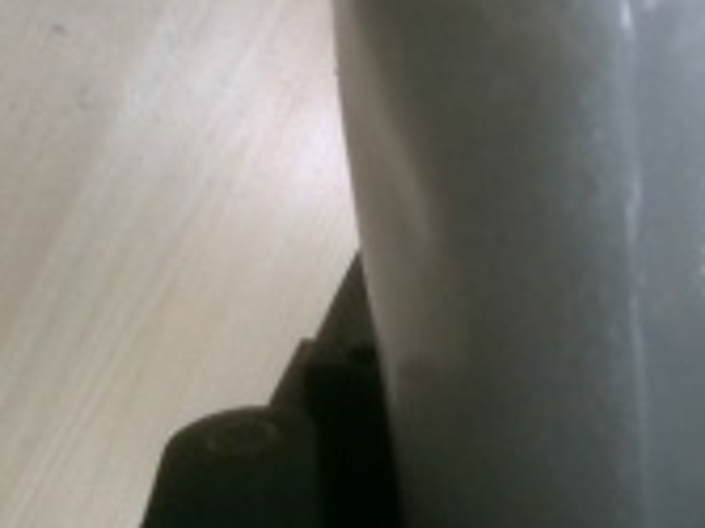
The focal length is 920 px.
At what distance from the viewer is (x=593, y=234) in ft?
0.219

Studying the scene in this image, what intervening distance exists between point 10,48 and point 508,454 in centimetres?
18.7

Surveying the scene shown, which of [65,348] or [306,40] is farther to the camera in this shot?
[306,40]

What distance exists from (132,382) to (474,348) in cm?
27.8

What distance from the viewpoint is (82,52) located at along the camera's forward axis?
24.3cm

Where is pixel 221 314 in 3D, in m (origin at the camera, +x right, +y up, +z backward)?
(-0.048, -0.019, -0.371)

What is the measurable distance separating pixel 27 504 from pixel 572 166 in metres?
0.283

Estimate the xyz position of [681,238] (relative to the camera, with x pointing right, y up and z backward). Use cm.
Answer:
(2.5, 0.2, -6.7)

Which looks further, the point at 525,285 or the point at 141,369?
the point at 141,369

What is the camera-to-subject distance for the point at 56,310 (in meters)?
0.281

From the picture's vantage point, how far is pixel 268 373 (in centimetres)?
43.8

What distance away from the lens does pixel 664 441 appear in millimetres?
68

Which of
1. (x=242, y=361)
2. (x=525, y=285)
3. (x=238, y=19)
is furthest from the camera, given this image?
(x=242, y=361)

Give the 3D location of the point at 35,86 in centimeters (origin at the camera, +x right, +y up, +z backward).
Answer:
(-7.4, 4.3, -23.5)

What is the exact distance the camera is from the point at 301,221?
39.7cm

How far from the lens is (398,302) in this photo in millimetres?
75

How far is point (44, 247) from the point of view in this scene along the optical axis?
26.4cm

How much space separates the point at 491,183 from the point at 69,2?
188mm

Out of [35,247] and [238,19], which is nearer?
[35,247]

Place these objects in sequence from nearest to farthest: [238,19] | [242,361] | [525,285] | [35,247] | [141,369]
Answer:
[525,285]
[35,247]
[238,19]
[141,369]
[242,361]

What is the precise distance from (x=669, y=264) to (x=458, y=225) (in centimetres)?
1.6

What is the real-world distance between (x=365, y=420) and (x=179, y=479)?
1.7 centimetres

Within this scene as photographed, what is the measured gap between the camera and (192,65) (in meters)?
0.284
